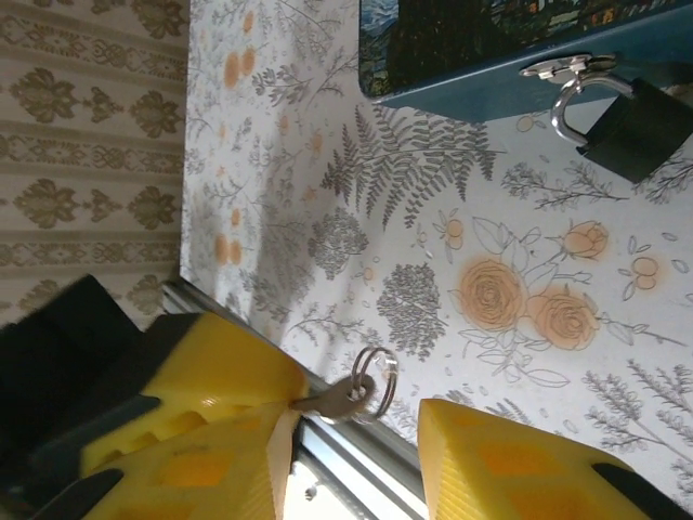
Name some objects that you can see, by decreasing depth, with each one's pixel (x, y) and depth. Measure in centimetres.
- patterned curtain: [92, 92], 58.2 cm
- black padlock: [644, 126], 15.3 cm
- blue metal box: [463, 60], 15.2 cm

